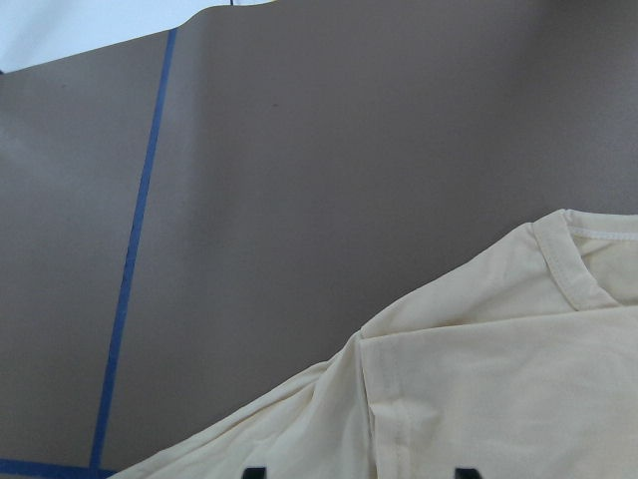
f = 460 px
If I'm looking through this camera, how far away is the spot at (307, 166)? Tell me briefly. Close to 352mm.
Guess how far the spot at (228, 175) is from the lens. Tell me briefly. Its depth is about 374mm.
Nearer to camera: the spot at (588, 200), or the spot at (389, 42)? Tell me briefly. The spot at (588, 200) is the nearer one.
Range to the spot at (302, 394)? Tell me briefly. 287mm, roughly.
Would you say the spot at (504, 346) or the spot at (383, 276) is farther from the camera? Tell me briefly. The spot at (383, 276), I'd say.
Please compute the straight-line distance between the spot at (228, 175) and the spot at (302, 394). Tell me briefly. Best guess: 183mm.
